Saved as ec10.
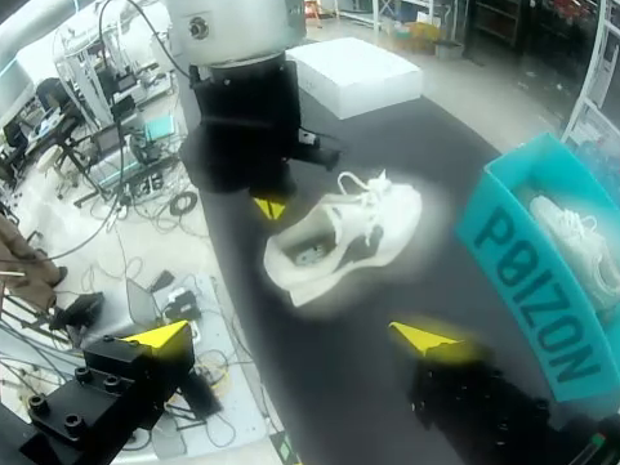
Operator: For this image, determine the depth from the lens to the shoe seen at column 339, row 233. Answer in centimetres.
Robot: about 35.2 cm
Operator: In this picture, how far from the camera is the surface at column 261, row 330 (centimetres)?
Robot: about 39.2 cm
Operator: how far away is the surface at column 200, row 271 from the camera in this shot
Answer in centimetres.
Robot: about 132.3 cm
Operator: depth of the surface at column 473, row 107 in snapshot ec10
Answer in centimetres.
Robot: about 197.0 cm
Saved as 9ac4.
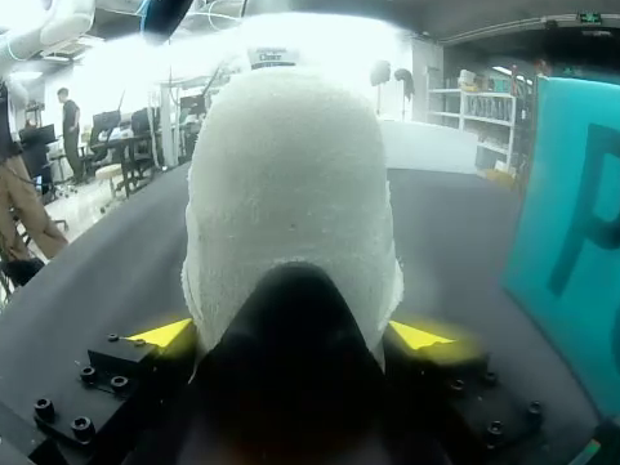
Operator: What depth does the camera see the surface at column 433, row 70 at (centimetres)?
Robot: about 423.1 cm
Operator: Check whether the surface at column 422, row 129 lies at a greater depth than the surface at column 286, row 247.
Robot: yes
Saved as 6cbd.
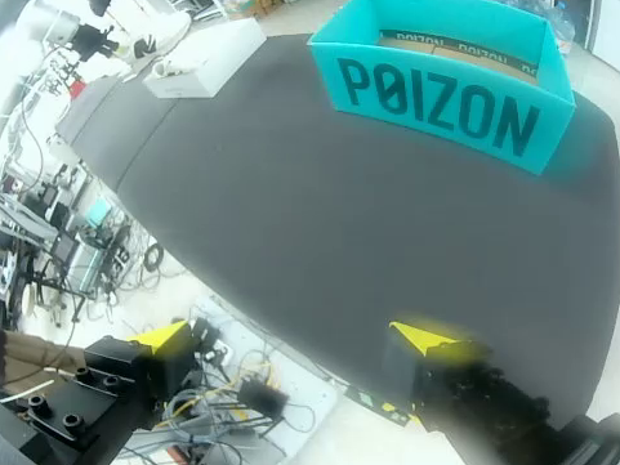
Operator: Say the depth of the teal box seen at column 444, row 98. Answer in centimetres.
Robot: about 31.9 cm
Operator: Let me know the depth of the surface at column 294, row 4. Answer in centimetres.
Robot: about 247.8 cm
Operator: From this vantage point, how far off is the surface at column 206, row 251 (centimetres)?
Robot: about 46.7 cm
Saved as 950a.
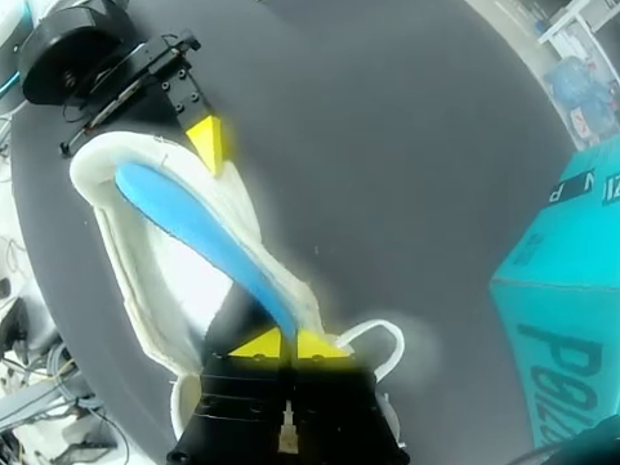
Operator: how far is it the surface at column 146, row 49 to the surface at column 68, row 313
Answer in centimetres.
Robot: about 25.9 cm
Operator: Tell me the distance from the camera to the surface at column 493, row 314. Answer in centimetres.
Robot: about 22.0 cm
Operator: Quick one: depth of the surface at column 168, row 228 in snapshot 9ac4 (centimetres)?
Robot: about 24.5 cm
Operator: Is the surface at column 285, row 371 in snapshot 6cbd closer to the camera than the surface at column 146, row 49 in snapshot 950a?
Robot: no
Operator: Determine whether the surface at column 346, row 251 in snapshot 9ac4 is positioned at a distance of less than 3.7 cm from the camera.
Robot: no
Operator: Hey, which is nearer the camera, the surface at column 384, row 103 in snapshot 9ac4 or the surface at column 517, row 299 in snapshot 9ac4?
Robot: the surface at column 517, row 299 in snapshot 9ac4
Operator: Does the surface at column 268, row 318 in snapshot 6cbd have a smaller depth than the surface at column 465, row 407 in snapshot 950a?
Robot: no
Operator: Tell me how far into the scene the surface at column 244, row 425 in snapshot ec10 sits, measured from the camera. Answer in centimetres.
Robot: about 81.8 cm
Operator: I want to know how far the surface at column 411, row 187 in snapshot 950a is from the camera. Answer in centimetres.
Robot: about 22.1 cm
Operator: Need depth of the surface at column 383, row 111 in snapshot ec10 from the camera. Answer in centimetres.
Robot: about 67.1 cm
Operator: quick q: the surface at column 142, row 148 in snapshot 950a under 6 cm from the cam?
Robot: no
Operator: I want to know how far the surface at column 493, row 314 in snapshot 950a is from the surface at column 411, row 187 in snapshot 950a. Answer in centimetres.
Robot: about 15.5 cm
